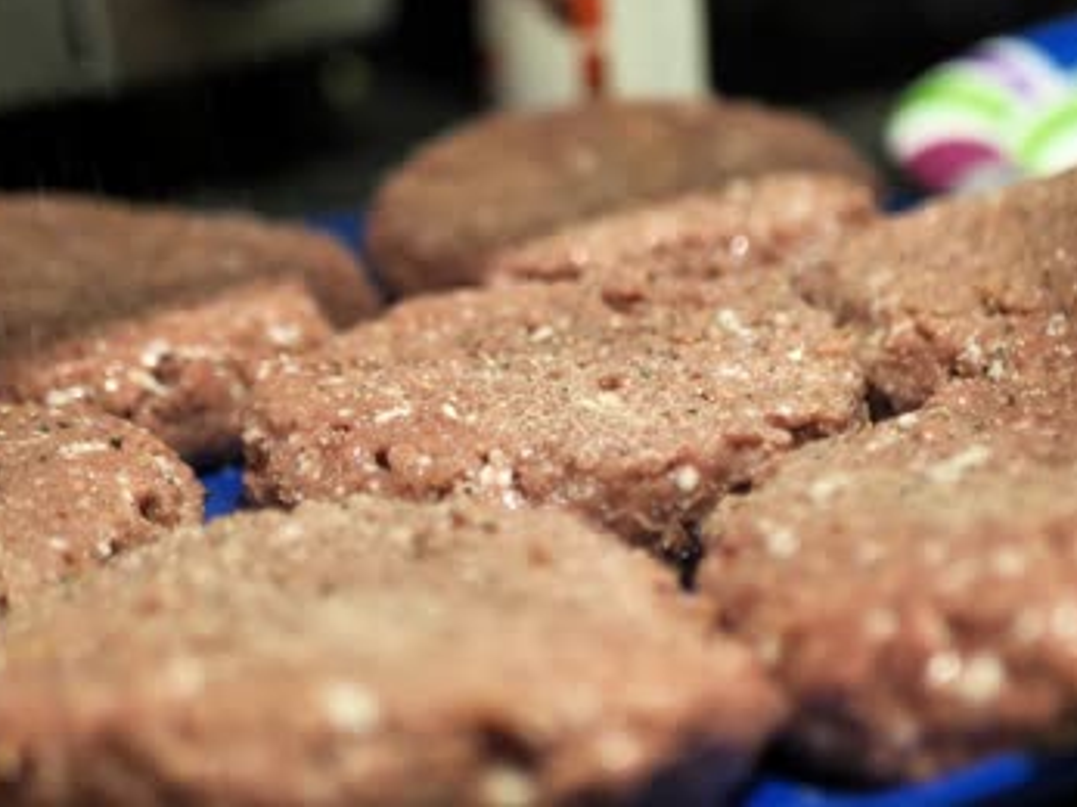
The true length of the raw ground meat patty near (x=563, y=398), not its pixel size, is 10 centimeters.
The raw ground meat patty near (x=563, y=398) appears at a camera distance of 47 centimeters.
